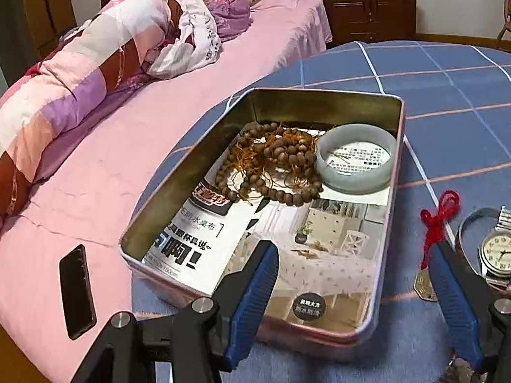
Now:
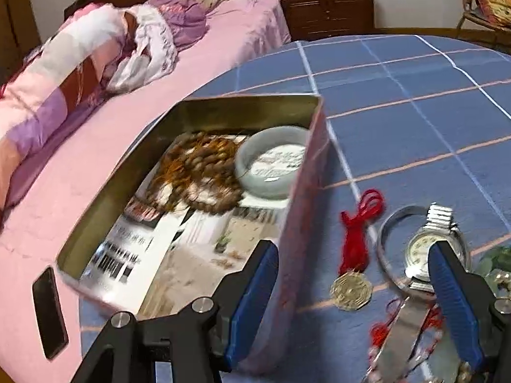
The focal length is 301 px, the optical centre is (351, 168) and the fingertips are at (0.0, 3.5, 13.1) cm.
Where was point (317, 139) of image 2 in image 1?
[401, 139]
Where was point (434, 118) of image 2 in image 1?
[496, 128]
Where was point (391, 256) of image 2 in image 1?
[467, 253]
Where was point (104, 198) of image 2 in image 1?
[172, 181]
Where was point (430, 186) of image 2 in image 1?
[497, 192]
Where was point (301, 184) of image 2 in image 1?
[398, 181]
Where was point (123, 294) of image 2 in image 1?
[190, 279]
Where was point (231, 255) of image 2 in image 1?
[313, 246]
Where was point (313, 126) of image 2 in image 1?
[400, 126]
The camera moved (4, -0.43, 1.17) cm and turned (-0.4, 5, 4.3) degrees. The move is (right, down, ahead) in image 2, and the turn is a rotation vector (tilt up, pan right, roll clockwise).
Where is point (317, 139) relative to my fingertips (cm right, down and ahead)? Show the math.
Match in image 1: (401, 139)
Lens distortion: small
With the camera's turn undone = (401, 139) rotated by (0.4, -5, -4.3) degrees = (372, 135)
Disparity in x = 372 − 317 = 55 px
Pixels from centre = 372 − 351 = 21 px
Depth = (focal length × move right − pixels from centre × move ahead) ÷ disparity = (301 × 4 − 21 × 1.17) ÷ 55 = (1204 − 24.57) ÷ 55 = 1179.43 ÷ 55 = 21.4 cm
Right of the camera = (x − centre x) × depth ÷ focal length = (317 − 351) × 21.4 ÷ 301 = -2.4 cm
Down from the camera = (y − centre y) × depth ÷ focal length = (139 − 168) × 21.4 ÷ 301 = -2.1 cm
Offset = (right, down, depth) − fingertips = (-2.4, -2.1, 21.4) − (0.0, 3.5, 13.1) = (-2.4, -5.6, 8.3) cm
Between the fingers? no
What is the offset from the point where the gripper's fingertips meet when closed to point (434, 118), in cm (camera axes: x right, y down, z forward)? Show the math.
Match in image 1: (496, 128)
Lens distortion: too large to triangulate
Depth by eye ≈ 28.3 cm
Right of the camera ≈ 8.1 cm
Down from the camera ≈ -4.9 cm
Offset = (right, down, depth) − fingertips = (8.1, -4.9, 28.3) − (0.0, 3.5, 13.1) = (8.1, -8.4, 15.2) cm
Between the fingers? no
